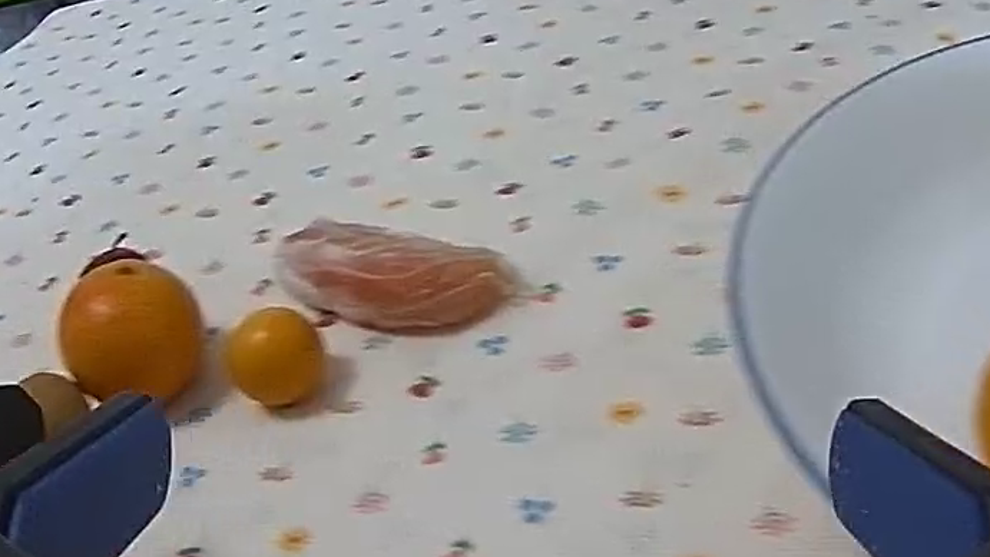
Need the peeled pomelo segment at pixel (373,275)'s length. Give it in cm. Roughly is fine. 6
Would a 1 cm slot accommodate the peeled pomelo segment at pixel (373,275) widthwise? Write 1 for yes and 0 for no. 0
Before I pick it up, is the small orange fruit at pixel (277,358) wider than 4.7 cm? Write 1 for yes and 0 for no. 0
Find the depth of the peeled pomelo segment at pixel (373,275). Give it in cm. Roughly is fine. 28
